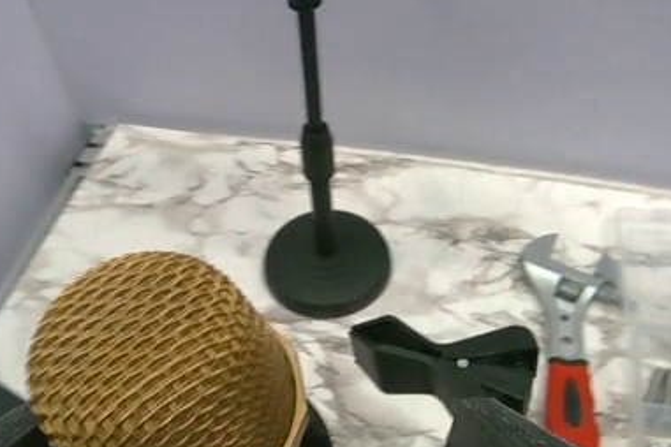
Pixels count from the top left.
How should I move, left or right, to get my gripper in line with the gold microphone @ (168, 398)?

Left.

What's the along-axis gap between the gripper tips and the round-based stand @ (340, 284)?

~313 mm.

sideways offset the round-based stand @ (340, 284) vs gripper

Right 52 mm.

